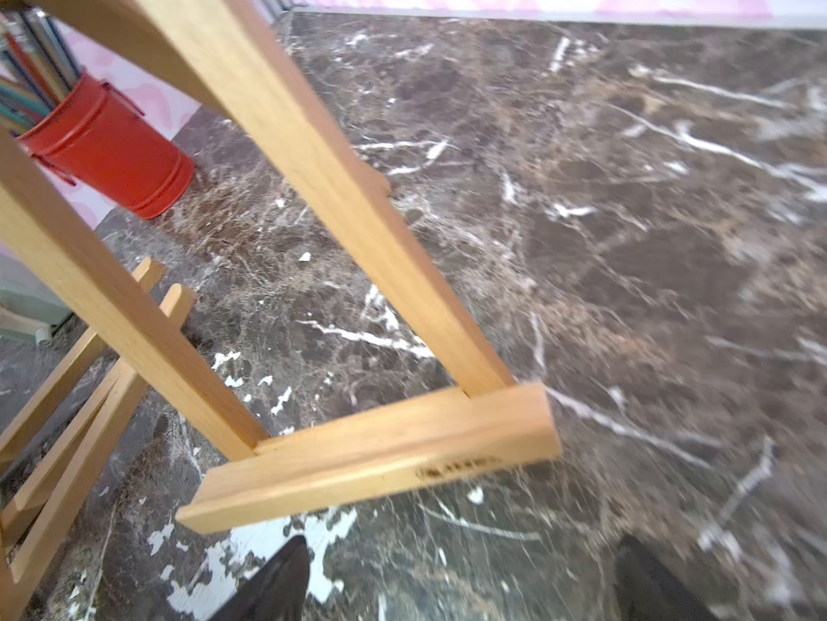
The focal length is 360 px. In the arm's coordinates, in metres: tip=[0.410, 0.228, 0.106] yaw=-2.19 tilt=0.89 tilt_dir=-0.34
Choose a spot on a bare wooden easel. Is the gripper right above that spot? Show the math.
Bare wooden easel: pixel (478, 426)
Going straight down, the gripper lands at: (531, 492)
Error right in the picture ≈ -0.014 m
Error up in the picture ≈ 0.026 m
Picture right, in the arm's axes = (cos(yaw), sin(yaw)) = (cos(-2.19), sin(-2.19)) = (-0.580, -0.814)
Picture up, in the arm's axes = (-sin(yaw), cos(yaw)) = (0.814, -0.580)
Move = error right * picture right + error up * picture up = -0.014 * (-0.580, -0.814) + 0.026 * (0.814, -0.580) = (0.029, -0.004) m
Target = tip + move = (0.410, 0.228) + (0.029, -0.004) = (0.439, 0.224) m
Length of the move = sqrt(0.029^2 + (-0.004)^2) = 0.029 m
Lined up (within 0.02 m)? 0.029 >= 0.02, so no
